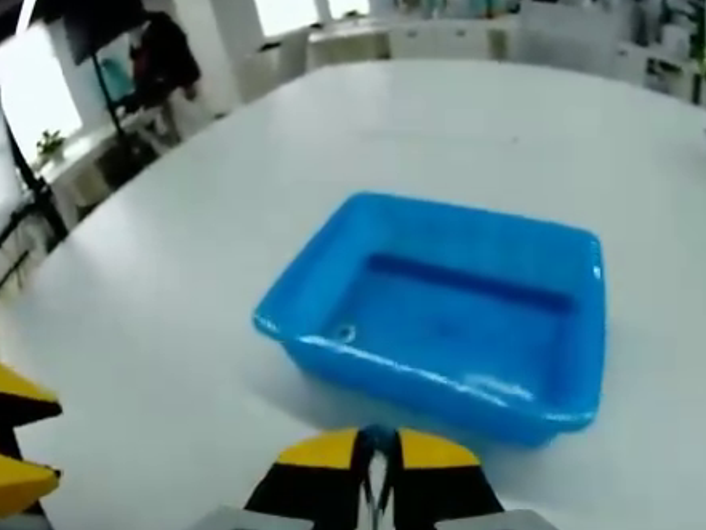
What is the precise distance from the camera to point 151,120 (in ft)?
5.64

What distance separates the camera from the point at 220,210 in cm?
38.2

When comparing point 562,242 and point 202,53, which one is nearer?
point 562,242

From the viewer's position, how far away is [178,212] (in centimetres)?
41.1

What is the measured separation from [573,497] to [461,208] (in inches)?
7.08

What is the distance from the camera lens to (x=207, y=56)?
3.00m

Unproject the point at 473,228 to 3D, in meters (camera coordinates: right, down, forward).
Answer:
(0.076, -0.023, 0.205)

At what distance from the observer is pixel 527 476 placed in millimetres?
128

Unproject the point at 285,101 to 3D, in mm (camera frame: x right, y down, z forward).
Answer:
(-162, -382, 723)

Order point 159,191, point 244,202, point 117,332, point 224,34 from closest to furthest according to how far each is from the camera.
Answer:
1. point 117,332
2. point 244,202
3. point 159,191
4. point 224,34

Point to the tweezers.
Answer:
(373, 498)

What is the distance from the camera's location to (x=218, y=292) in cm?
27.4

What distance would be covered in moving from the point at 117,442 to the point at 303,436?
149 mm

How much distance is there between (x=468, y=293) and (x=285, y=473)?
0.583 ft

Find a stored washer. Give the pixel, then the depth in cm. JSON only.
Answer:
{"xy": [341, 330], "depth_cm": 21.8}

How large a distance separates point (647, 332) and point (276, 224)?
332mm

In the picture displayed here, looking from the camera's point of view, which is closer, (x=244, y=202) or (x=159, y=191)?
(x=244, y=202)

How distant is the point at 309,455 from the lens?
0.08 metres

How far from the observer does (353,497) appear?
6.3 centimetres
